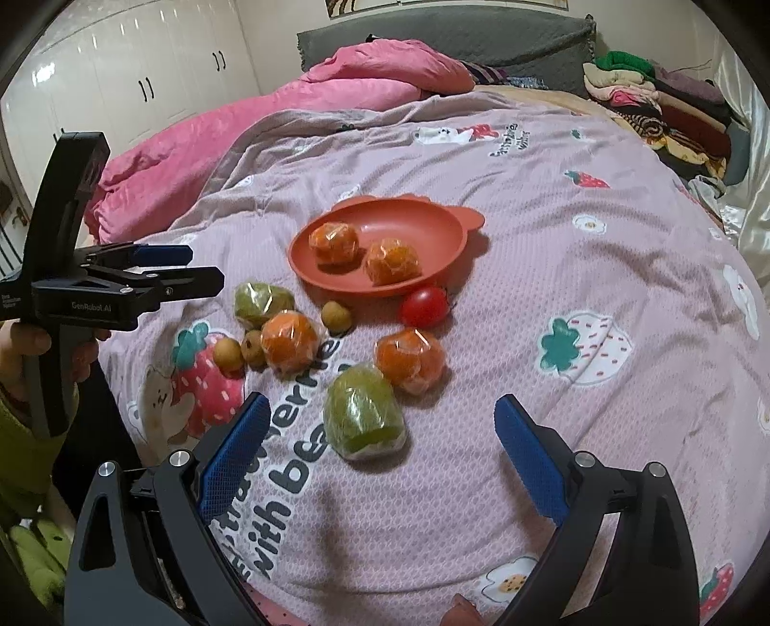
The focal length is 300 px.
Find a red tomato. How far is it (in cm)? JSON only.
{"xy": [425, 306], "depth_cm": 18.1}
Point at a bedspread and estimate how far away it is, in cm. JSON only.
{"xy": [554, 289], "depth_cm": 18.1}
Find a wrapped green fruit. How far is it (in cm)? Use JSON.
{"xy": [362, 415], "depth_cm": 13.6}
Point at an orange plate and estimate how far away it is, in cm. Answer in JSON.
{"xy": [433, 227], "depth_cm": 24.8}
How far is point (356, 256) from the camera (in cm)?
25.4
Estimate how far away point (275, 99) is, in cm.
48.4
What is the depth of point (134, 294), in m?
0.104
